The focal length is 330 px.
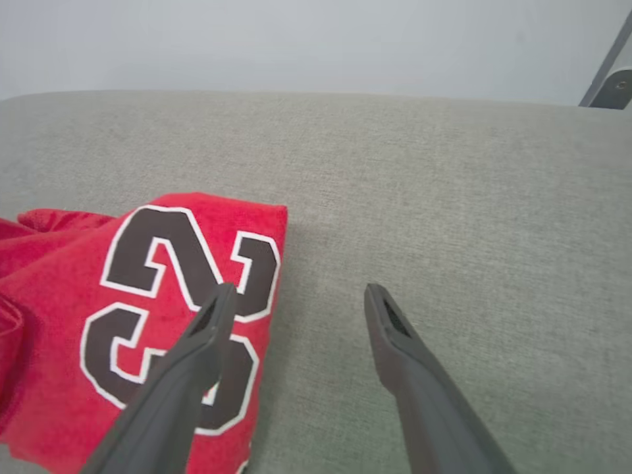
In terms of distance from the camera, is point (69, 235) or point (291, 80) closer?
point (69, 235)

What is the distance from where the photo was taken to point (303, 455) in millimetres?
157

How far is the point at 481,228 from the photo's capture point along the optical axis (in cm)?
21.1

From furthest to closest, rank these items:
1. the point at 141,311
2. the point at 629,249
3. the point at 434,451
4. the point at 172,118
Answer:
the point at 172,118
the point at 629,249
the point at 141,311
the point at 434,451

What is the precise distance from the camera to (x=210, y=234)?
15.1 cm

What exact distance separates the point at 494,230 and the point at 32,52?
922mm

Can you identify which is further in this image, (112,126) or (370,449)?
(112,126)

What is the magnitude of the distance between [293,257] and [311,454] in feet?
0.360

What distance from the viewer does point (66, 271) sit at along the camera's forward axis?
0.146 metres

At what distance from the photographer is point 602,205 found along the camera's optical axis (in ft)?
0.701

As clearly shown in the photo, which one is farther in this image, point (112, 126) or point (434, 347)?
point (112, 126)

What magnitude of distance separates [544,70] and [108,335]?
0.566 m

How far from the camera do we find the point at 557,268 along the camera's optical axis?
0.192m

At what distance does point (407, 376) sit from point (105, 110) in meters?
0.446

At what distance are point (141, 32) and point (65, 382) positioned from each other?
0.618 meters

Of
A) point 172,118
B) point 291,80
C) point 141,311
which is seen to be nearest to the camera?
point 141,311

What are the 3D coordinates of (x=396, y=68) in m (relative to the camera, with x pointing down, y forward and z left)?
(-0.254, 0.487, -0.121)

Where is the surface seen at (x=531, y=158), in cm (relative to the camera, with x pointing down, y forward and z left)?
(-5.8, 24.4, -15.9)

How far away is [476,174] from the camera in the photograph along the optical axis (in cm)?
23.9

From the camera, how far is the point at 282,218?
158 mm

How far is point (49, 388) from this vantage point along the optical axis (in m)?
0.141

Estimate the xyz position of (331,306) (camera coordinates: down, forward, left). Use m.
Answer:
(0.041, 0.193, -0.009)

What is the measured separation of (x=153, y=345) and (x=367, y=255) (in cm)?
13.1
